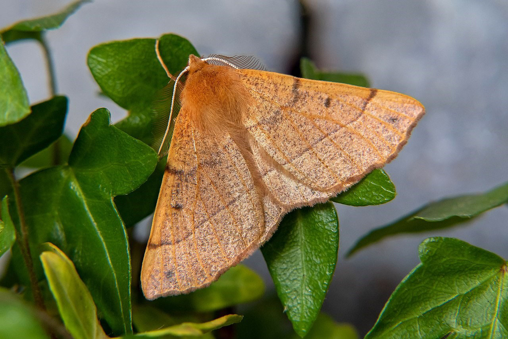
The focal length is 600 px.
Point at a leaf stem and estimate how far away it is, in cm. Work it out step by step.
Position in the image: (25, 242)
Edge pixels: (10, 169), (41, 309)
Size in the image = sqrt((41 - 10)^2 + (309 - 169)^2) = 143 px
Real size: about 1.7 cm
Depth = focal length * real size / size in the image = 600 * 1.7 / 143 = 7.1 cm
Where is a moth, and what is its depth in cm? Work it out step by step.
Position in the image: (257, 161)
Edge pixels: (141, 271), (391, 92)
Size in the image = sqrt((391 - 141)^2 + (271 - 92)^2) = 307 px
Real size: about 3.8 cm
Depth = focal length * real size / size in the image = 600 * 3.8 / 307 = 7.4 cm
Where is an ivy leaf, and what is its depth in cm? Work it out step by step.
Position in the image: (91, 210)
Edge pixels: (91, 114), (114, 331)
Size in the image = sqrt((114 - 91)^2 + (331 - 114)^2) = 218 px
Real size: about 2.6 cm
Depth = focal length * real size / size in the image = 600 * 2.6 / 218 = 7.2 cm
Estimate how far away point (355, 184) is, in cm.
7.1
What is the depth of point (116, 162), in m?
0.07
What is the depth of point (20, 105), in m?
0.06
